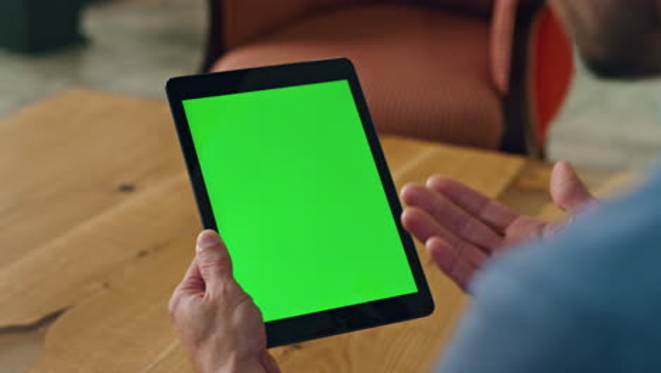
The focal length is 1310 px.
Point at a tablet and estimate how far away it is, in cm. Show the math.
Position in the image: (300, 198)
Endpoints: (229, 71), (373, 325)
Apparent size = sqrt((373 - 229)^2 + (325 - 71)^2) = 292 px
Real size ≈ 24.8 cm
Distance = focal length * real size / apparent size = 1310 * 24.8 / 292 = 111.3 cm
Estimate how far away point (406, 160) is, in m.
1.46
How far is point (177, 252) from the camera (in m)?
1.26
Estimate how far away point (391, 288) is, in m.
1.08
